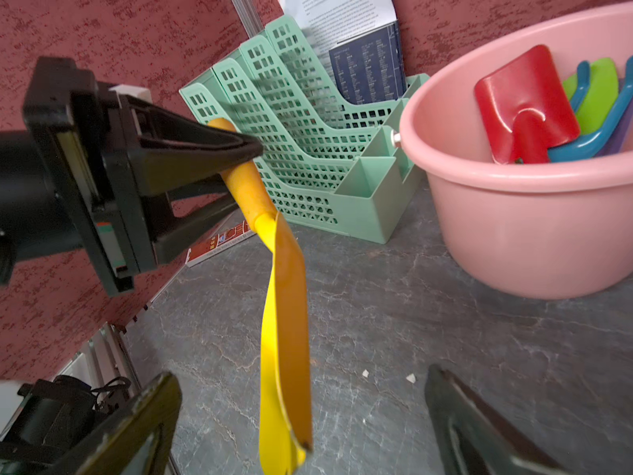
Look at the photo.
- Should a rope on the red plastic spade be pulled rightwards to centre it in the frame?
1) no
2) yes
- 1
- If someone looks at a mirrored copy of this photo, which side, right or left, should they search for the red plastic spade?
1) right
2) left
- 2
